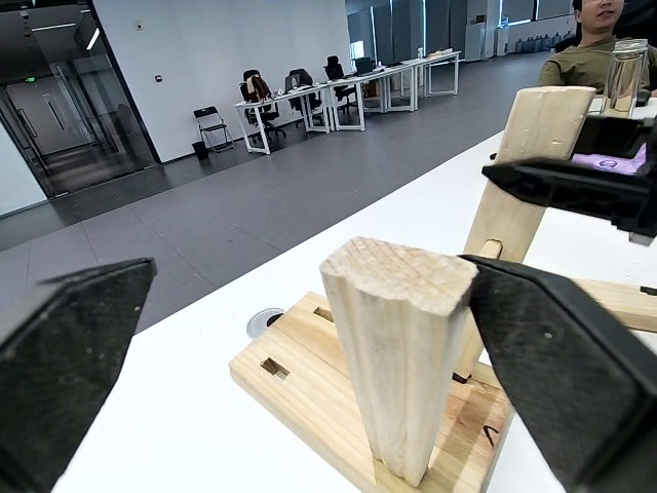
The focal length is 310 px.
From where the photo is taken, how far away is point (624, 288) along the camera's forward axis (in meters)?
0.342

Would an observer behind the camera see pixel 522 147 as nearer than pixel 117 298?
No

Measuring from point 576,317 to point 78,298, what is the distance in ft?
0.314

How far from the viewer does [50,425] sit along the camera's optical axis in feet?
0.181

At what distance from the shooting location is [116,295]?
7.8 centimetres

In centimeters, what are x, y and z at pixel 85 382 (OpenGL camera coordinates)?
(-5.1, -2.6, -6.6)

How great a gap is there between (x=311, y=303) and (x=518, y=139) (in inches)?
9.50

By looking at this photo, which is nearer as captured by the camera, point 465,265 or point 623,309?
point 465,265

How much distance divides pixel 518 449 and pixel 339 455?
5.43 inches

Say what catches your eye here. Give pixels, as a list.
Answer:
- upright leg (400, 361)

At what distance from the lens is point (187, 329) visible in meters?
0.431

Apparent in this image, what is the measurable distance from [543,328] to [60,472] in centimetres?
9.7

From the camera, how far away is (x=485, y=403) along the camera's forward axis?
0.793 feet

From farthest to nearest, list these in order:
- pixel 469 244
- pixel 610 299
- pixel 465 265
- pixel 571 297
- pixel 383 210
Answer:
pixel 383 210 → pixel 610 299 → pixel 469 244 → pixel 465 265 → pixel 571 297

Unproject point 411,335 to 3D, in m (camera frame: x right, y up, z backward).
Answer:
(0.028, -0.025, -0.101)

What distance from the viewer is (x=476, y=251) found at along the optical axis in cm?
23.2

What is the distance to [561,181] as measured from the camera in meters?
0.182

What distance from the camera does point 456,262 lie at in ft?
0.312
